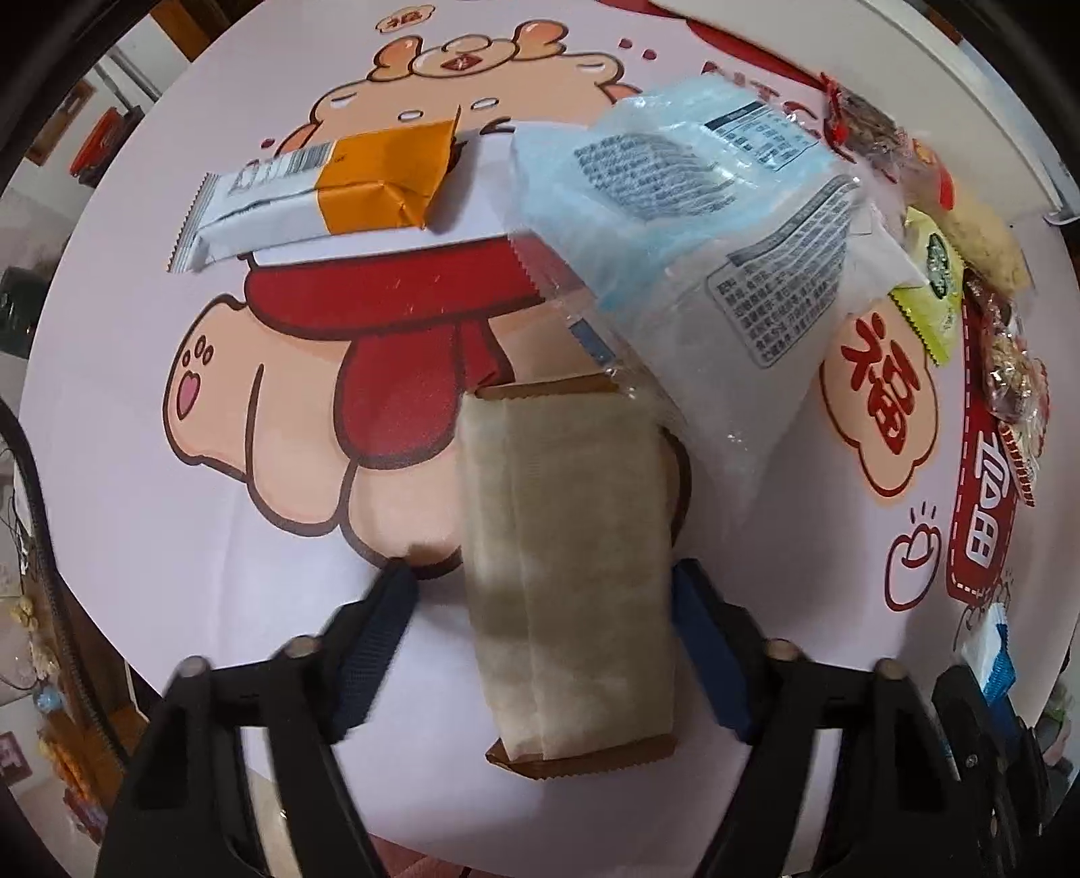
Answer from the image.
Q1. If the photo is trimmed a little at a time from the bottom, which of the orange-and-white bar or the tan paper-wrapped snack gets cut off first?
A1. the tan paper-wrapped snack

Q2. Compared with the orange-and-white bar, does the tan paper-wrapped snack have more room between it and the photo's top edge?
A2. yes

Q3. Drag the orange-and-white bar horizontally toward the nearest side edge of the frame. Which of its sides is at the back, right or left?
A3. right

Q4. Which would survive longer if the image were gradually cropped from the left: the orange-and-white bar or the tan paper-wrapped snack?
A4. the tan paper-wrapped snack

